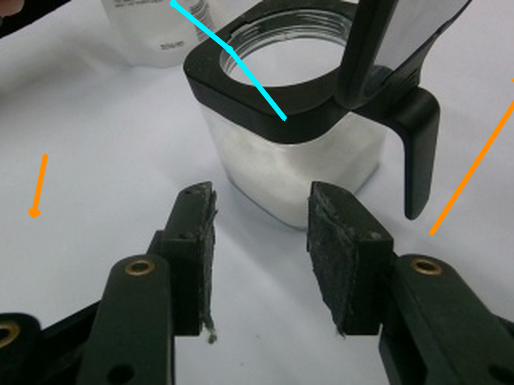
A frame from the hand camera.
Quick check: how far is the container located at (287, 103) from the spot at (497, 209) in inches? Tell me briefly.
Roughly 5 in.

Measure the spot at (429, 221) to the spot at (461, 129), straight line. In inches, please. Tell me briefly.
I get 3 in.

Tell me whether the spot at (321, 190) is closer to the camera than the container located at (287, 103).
Yes

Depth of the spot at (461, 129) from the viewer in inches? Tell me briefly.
Close to 8 in.

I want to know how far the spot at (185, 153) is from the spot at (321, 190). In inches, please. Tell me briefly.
approx 6 in

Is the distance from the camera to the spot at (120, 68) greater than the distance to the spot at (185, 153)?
Yes

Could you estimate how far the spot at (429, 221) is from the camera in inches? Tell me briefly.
I'd say 7 in.

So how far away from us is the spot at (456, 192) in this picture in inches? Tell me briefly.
7 in, roughly.

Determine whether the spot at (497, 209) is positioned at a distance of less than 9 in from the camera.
Yes

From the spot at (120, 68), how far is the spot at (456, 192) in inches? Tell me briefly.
Straight line: 11 in.

